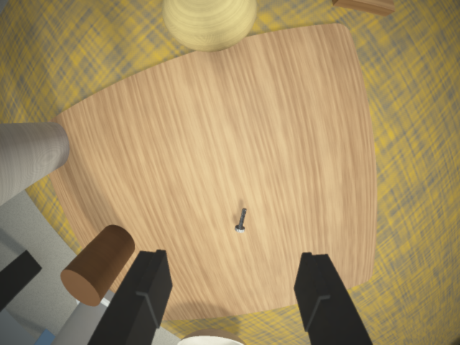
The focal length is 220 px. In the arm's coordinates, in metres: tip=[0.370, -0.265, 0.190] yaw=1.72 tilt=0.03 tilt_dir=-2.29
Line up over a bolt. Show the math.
Bolt: pixel (240, 225)
Going straight down, the gripper lands at: (237, 196)
Offset right in the picture: about 0.003 m
Offset up in the picture: about -0.027 m
Picture right, in the arm's axes = (cos(yaw), sin(yaw)) = (cos(1.72), sin(1.72)) = (-0.149, 0.989)
Picture up, in the arm's axes = (-sin(yaw), cos(yaw)) = (-0.989, -0.149)
Move = offset right * picture right + offset up * picture up = 0.003 * (-0.149, 0.989) + (-0.027) * (-0.989, -0.149) = (0.026, 0.007) m
New position = tip + move = (0.370, -0.265) + (0.026, 0.007) = (0.396, -0.258) m
Distance to move = sqrt(0.026^2 + 0.007^2) = 0.027 m
Lined up already (within 0.02 m)? 0.027 >= 0.02, so no
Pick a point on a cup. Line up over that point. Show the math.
Cup: pixel (29, 154)
Going straight down, the gripper lands at: (237, 196)
Offset right in the picture: about -0.172 m
Offset up in the picture: about 0.052 m
Picture right, in the arm's axes = (cos(yaw), sin(yaw)) = (cos(1.72), sin(1.72)) = (-0.149, 0.989)
Picture up, in the arm's axes = (-sin(yaw), cos(yaw)) = (-0.989, -0.149)
Move = offset right * picture right + offset up * picture up = -0.172 * (-0.149, 0.989) + 0.052 * (-0.989, -0.149) = (-0.026, -0.178) m
New position = tip + move = (0.370, -0.265) + (-0.026, -0.178) = (0.344, -0.443) m
Distance to move = sqrt((-0.026)^2 + (-0.178)^2) = 0.180 m
Lined up already (within 0.02 m)? 0.180 >= 0.02, so no
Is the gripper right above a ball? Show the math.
Ball: pixel (209, 22)
Going straight down, the gripper lands at: (237, 196)
Offset right in the picture: about -0.017 m
Offset up in the picture: about 0.129 m
Picture right, in the arm's axes = (cos(yaw), sin(yaw)) = (cos(1.72), sin(1.72)) = (-0.149, 0.989)
Picture up, in the arm's axes = (-sin(yaw), cos(yaw)) = (-0.989, -0.149)
Move = offset right * picture right + offset up * picture up = -0.017 * (-0.149, 0.989) + 0.129 * (-0.989, -0.149) = (-0.125, -0.036) m
New position = tip + move = (0.370, -0.265) + (-0.125, -0.036) = (0.245, -0.301) m
Distance to move = sqrt((-0.125)^2 + (-0.036)^2) = 0.130 m
Lined up (within 0.02 m)? 0.130 >= 0.02, so no
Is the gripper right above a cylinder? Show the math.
Cylinder: pixel (98, 265)
Going straight down, the gripper lands at: (237, 196)
Offset right in the picture: about -0.117 m
Offset up in the picture: about -0.046 m
Picture right, in the arm's axes = (cos(yaw), sin(yaw)) = (cos(1.72), sin(1.72)) = (-0.149, 0.989)
Picture up, in the arm's axes = (-sin(yaw), cos(yaw)) = (-0.989, -0.149)
Move = offset right * picture right + offset up * picture up = -0.117 * (-0.149, 0.989) + (-0.046) * (-0.989, -0.149) = (0.063, -0.109) m
New position = tip + move = (0.370, -0.265) + (0.063, -0.109) = (0.433, -0.374) m
Distance to move = sqrt(0.063^2 + (-0.109)^2) = 0.126 m
Lined up (within 0.02 m)? 0.126 >= 0.02, so no
